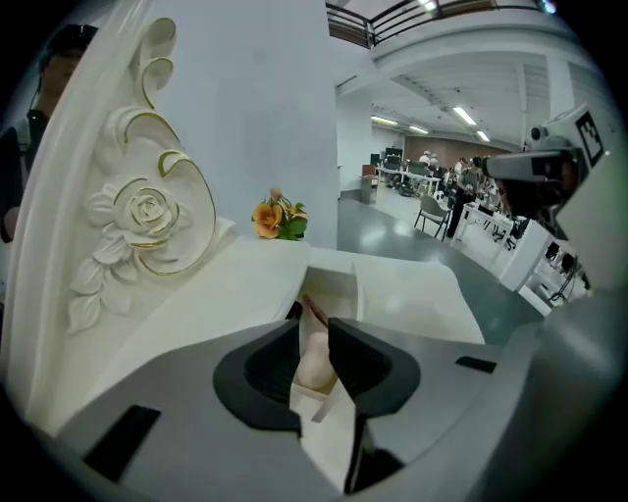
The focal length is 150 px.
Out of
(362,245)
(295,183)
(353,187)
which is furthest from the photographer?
(353,187)

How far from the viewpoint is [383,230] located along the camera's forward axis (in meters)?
2.25

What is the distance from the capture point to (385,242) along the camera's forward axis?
2000mm

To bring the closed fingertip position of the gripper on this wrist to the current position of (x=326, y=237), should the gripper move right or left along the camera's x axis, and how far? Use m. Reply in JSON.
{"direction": "right", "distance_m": 0.050}

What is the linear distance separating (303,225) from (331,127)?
1.378 feet

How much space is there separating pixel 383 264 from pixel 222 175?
46.1 cm

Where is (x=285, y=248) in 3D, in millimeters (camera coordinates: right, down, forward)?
(-40, 0, 211)

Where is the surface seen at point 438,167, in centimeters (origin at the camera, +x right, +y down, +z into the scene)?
(395.8, -258.5, 350.3)

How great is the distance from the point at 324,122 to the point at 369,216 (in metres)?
2.55

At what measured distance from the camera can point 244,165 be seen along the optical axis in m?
0.36

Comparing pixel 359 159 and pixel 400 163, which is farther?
pixel 400 163

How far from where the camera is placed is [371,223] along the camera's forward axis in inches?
97.66

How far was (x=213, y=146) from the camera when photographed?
0.30 metres

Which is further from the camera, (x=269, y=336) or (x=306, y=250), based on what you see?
(x=306, y=250)

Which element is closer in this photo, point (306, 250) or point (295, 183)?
point (306, 250)

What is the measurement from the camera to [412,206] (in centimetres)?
316.3

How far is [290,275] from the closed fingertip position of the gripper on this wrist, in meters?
0.07

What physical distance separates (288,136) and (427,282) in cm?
51.9

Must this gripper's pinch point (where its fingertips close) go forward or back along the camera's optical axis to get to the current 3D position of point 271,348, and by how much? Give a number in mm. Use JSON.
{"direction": "back", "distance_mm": 43}

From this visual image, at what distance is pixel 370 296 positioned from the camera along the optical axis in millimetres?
234

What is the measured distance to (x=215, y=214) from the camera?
17.9cm

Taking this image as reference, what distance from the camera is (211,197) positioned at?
0.554 feet

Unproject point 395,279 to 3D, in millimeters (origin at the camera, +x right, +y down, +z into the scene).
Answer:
(158, 60, 257)

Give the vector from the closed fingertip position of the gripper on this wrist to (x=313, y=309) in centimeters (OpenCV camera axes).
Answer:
(-0.7, 2.9, 8.2)

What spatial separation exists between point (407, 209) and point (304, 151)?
3.43m

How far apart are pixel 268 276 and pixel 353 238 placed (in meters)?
2.06

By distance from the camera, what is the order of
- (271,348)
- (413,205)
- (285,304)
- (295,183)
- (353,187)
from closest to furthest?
(271,348), (285,304), (295,183), (413,205), (353,187)
